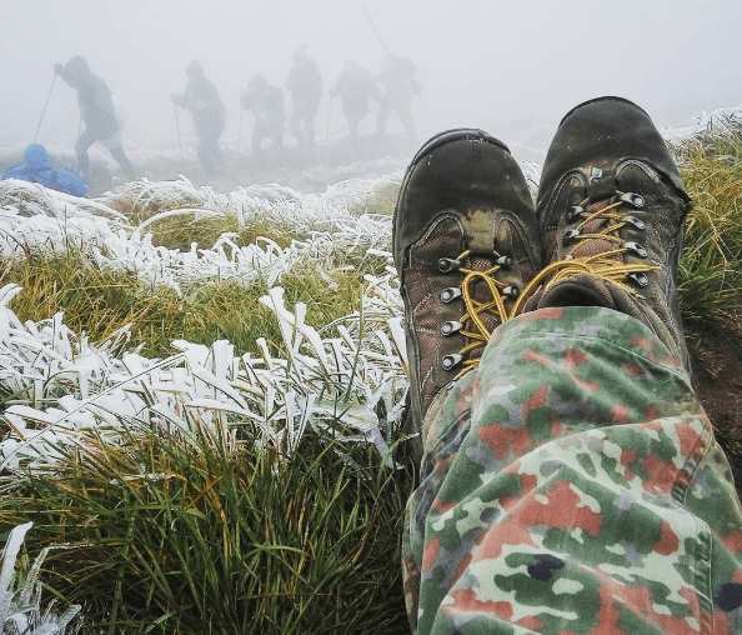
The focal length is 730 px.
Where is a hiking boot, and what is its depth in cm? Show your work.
Pixel: (460, 256)
Endpoints: (417, 456), (480, 131)
Size in pixels = sqrt((480 - 417)^2 + (456 - 131)^2) = 331 px
Physical size ≈ 25.1 cm
Depth = focal length * physical size / size in pixels = 730 * 25.1 / 331 = 55.4 cm
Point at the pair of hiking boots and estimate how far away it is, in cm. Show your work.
Pixel: (539, 245)
Endpoints: (404, 300), (678, 173)
Size in pixels = sqrt((678 - 404)^2 + (300 - 173)^2) = 302 px
Physical size ≈ 23.4 cm
Depth = focal length * physical size / size in pixels = 730 * 23.4 / 302 = 56.6 cm
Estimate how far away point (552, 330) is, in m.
0.35
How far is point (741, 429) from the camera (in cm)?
50.1
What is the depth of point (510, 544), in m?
0.30
